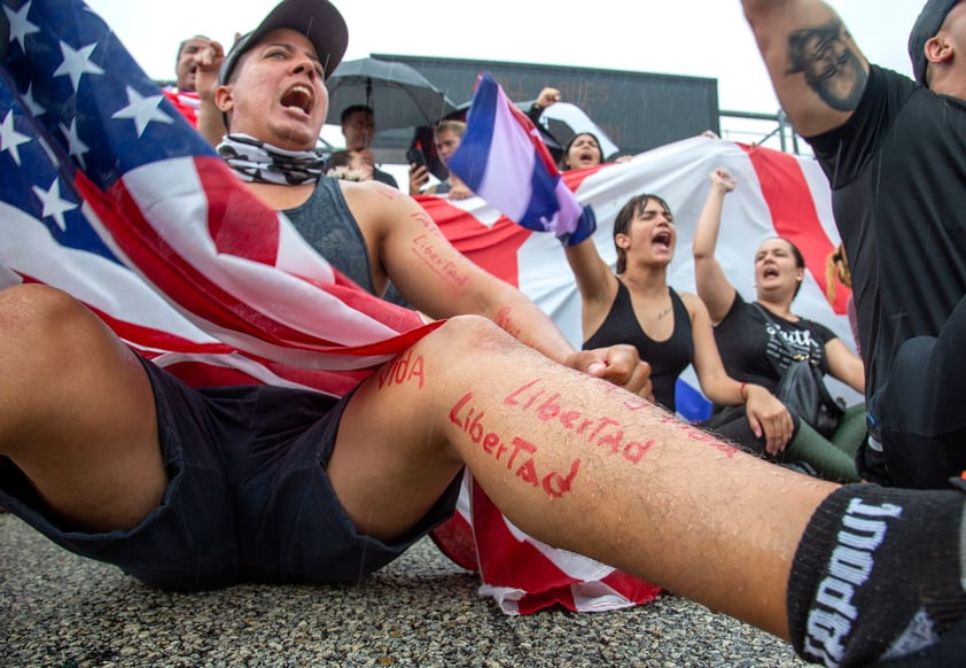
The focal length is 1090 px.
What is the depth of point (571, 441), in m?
2.294
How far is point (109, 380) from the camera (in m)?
2.500
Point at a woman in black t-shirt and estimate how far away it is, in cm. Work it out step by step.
Pixel: (773, 334)
Endpoints: (711, 173), (849, 476)
Size in the image = √((849 - 711)² + (476 - 173)²) = 333 px
True size ≈ 139.3 cm
Depth = focal length × true size / size in the image = 1090 × 139.3 / 333 = 456.0 cm
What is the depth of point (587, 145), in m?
5.772
